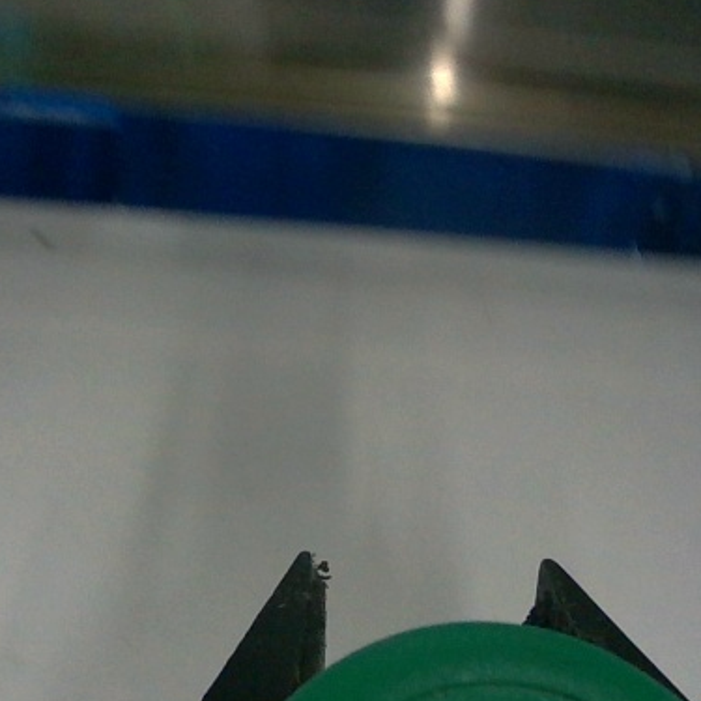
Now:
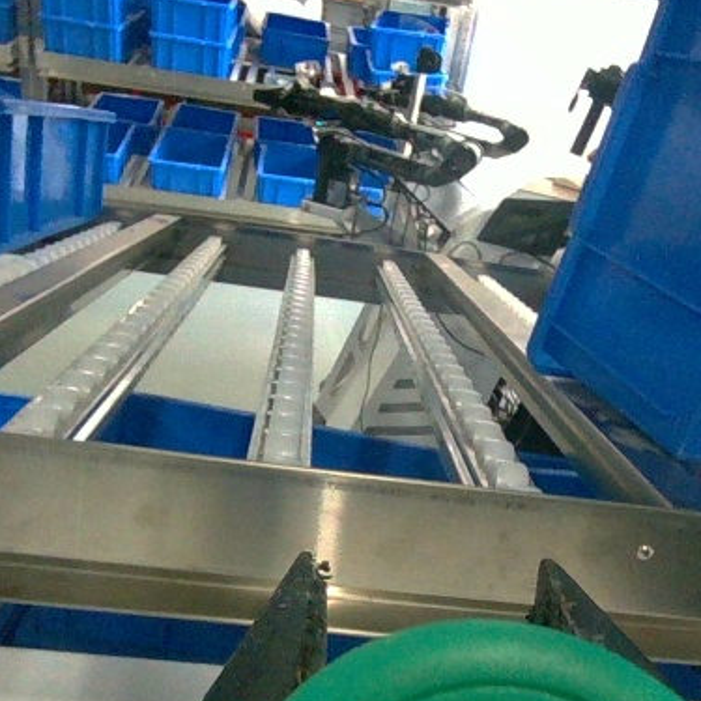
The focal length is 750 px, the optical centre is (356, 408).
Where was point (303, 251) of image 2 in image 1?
out of view
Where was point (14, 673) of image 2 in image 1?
[88, 235]
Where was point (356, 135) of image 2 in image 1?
out of view
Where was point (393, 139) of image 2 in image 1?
out of view
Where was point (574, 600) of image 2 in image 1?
on the gripper
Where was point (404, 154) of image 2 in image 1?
out of view
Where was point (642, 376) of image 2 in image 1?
out of view
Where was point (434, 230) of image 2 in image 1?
out of view
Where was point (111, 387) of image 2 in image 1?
out of view
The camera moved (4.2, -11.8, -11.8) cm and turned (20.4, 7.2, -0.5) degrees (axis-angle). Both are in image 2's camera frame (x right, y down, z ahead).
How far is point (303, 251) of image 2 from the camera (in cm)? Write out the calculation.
In image 1: out of view, so can't triangulate
Depth by eye: about 113.2 cm
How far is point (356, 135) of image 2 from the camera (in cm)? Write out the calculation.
In image 1: out of view, so can't triangulate
Depth by eye: about 138.4 cm
